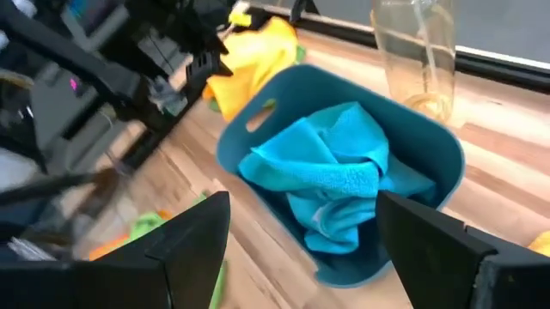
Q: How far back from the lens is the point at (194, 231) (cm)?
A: 7.3
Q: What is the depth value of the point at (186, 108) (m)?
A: 0.682
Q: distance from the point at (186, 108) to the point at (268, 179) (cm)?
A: 40.9
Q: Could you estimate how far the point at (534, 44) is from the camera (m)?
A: 1.233
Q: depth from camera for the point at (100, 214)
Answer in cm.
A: 65.0
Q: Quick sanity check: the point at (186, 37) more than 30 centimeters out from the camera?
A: Yes.
